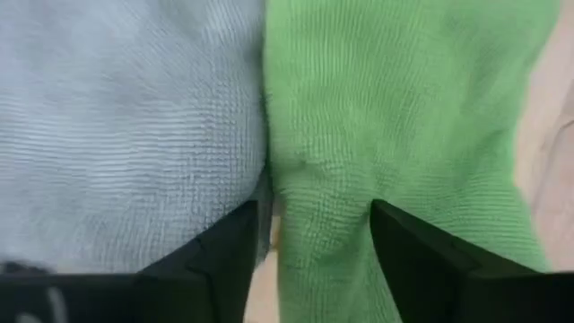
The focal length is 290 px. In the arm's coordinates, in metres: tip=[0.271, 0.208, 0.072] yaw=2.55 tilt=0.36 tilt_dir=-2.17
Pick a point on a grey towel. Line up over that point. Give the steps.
Grey towel: at (126, 117)
Where the gripper would land: (316, 214)
Gap right in the picture ≈ -0.060 m
Gap up in the picture ≈ 0.034 m
Picture right, in the arm's axes = (cos(yaw), sin(yaw)) = (cos(2.55), sin(2.55)) = (-0.830, 0.558)
Picture up, in the arm's axes = (-sin(yaw), cos(yaw)) = (-0.558, -0.830)
Move = gap right × picture right + gap up × picture up = -0.060 × (-0.830, 0.558) + 0.034 × (-0.558, -0.830) = (0.031, -0.062) m
Goal = tip + move = (0.271, 0.208) + (0.031, -0.062) = (0.302, 0.146) m
Length of the move = √(0.031² + (-0.062)²) = 0.069 m
Already lined up (within 0.02 m)? 0.069 ≥ 0.02, so no
